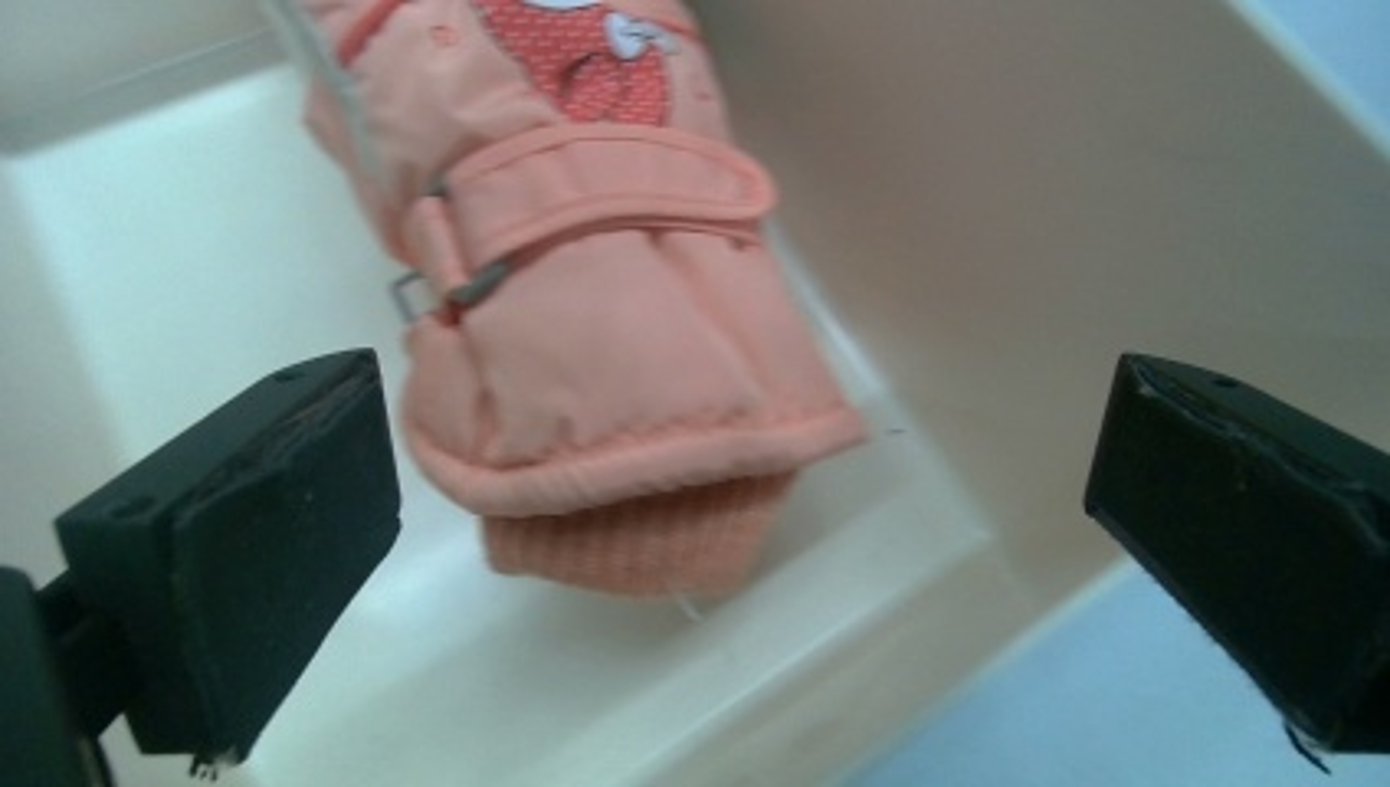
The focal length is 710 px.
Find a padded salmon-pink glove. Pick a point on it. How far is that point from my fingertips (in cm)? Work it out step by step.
Where the fingertips would meet: at (755, 441), depth ≈ 11.4 cm
Padded salmon-pink glove: at (624, 401), depth ≈ 12.1 cm
Ahead = object depth - fingertip depth = 12.1 - 11.4 = 0.7 cm
Right of the fingertips ≈ -2.2 cm
Down from the fingertips ≈ -0.6 cm
Straight-line distance = √(ahead² + right² + down²) = √(0.7² + (-2.2)² + (-0.6)²) = 2.4 cm
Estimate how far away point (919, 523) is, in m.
0.213
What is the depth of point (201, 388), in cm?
20.1
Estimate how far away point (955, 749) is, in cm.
19.4
